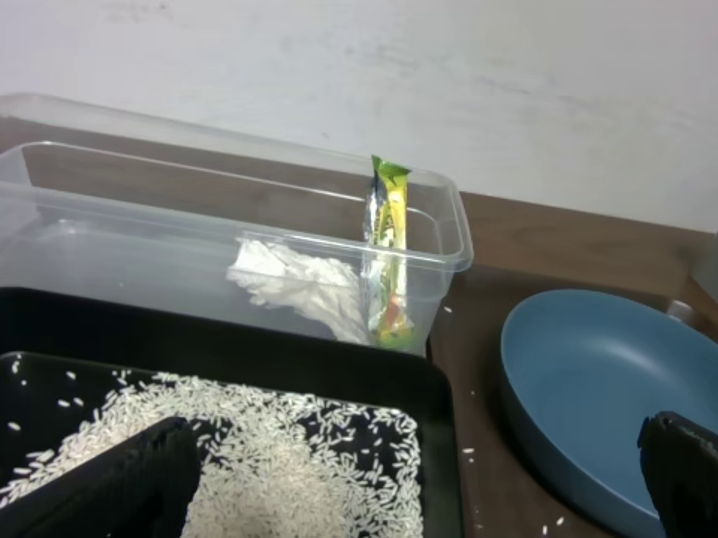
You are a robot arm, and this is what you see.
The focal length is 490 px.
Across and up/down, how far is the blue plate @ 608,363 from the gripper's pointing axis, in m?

right 0.15 m and down 0.16 m

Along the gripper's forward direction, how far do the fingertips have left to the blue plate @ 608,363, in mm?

240 mm

